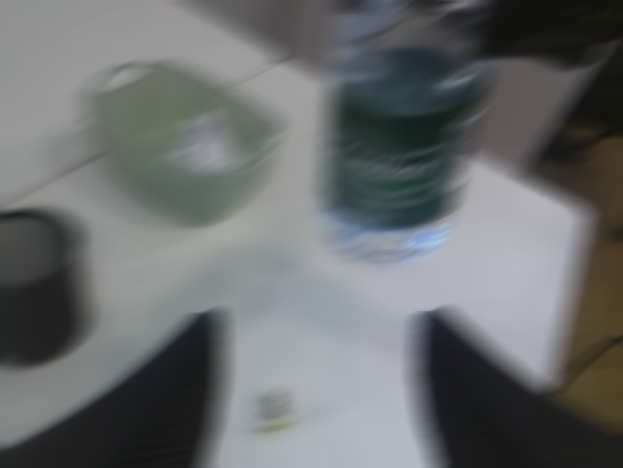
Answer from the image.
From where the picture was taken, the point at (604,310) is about 164 cm away.
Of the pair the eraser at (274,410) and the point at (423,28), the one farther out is the eraser at (274,410).
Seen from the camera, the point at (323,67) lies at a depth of 203 cm.
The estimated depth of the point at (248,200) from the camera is 62 cm.
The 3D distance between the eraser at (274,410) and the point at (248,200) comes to 28 cm.
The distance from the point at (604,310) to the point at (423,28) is 176 cm.
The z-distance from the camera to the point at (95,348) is 44 cm.
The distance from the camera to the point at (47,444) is 7 cm.
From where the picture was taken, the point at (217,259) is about 54 cm away.
